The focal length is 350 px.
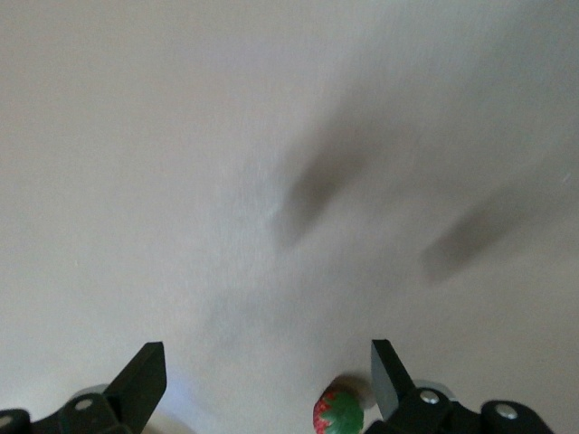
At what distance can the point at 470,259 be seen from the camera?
0.17 m

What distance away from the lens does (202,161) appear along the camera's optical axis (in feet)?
0.64

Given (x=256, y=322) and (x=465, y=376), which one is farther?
(x=256, y=322)

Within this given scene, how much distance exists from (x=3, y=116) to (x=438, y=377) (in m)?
0.32

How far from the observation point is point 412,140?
0.16 metres

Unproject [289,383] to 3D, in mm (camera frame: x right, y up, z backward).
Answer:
(-2, -114, -239)

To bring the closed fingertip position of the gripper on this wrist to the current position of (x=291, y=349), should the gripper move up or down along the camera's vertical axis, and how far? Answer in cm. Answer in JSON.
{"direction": "down", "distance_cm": 2.5}

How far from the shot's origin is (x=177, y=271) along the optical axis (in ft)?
0.75

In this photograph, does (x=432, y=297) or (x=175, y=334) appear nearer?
(x=432, y=297)

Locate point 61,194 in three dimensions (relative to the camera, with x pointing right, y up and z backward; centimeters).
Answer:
(-15.5, 1.6, -23.4)

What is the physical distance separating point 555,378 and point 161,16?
27.2cm

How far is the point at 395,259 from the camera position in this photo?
0.18 meters

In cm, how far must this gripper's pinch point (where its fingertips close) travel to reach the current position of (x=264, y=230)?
6.4

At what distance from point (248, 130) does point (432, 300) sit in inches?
5.19

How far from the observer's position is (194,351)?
0.834 ft

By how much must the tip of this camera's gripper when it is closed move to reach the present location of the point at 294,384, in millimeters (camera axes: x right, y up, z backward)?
(13, -54, -74)

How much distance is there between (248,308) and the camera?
224mm

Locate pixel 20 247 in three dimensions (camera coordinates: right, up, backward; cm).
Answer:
(-21.1, -2.2, -27.0)

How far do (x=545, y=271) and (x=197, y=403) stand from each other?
26.0 centimetres

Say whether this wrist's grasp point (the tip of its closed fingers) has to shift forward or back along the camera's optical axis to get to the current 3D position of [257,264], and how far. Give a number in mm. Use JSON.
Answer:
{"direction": "forward", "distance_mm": 44}

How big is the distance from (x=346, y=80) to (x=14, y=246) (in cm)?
28.0

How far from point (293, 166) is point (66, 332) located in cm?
25.4

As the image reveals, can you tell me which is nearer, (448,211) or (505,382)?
(448,211)

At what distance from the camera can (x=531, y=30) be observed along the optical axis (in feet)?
0.43

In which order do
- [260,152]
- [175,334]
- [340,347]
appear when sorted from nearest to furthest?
1. [260,152]
2. [340,347]
3. [175,334]

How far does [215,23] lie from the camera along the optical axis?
16.4cm

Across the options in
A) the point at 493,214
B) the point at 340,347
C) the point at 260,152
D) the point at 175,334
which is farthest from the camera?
the point at 175,334
